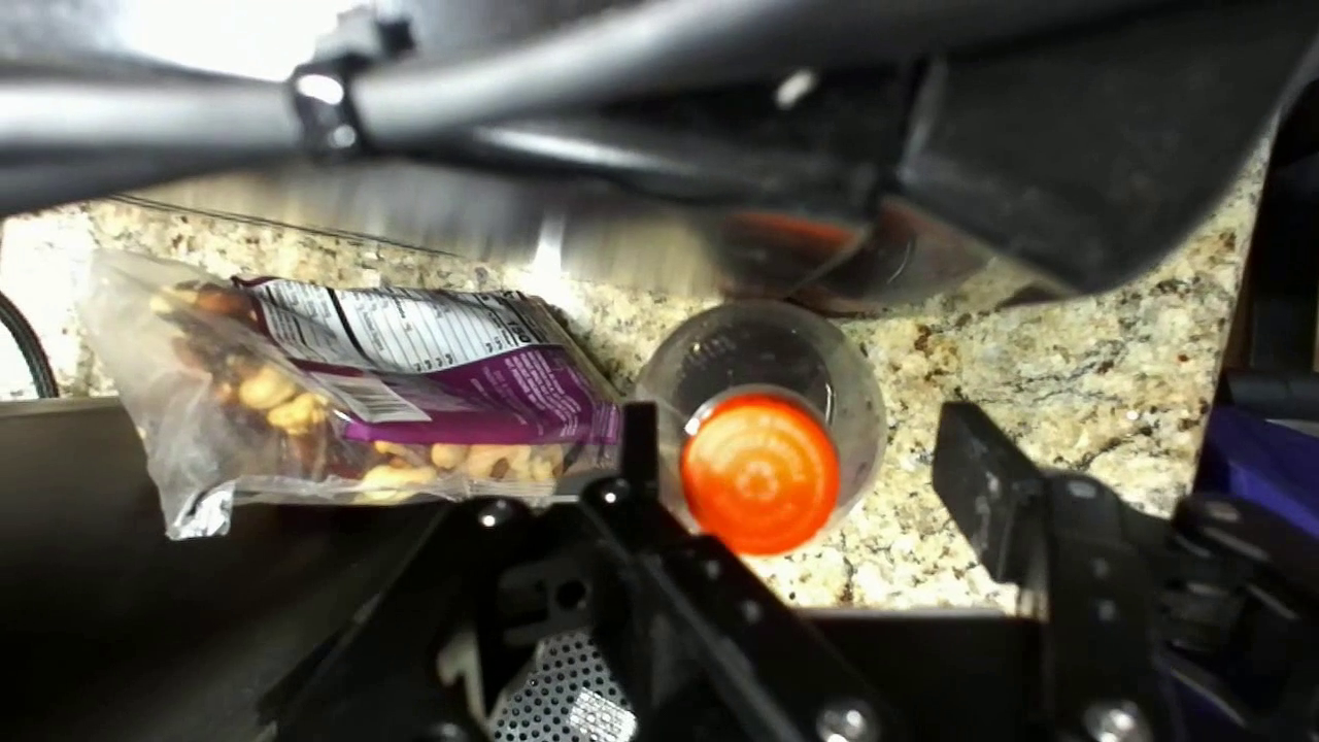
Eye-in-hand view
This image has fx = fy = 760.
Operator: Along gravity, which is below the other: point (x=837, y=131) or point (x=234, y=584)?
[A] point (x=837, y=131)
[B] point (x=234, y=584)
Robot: B
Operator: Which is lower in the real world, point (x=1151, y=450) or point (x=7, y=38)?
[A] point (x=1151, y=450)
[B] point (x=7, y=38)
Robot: A
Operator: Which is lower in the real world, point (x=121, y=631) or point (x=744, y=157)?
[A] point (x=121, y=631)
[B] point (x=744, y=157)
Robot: A
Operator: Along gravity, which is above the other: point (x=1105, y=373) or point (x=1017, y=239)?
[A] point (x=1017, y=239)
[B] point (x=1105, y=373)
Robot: A
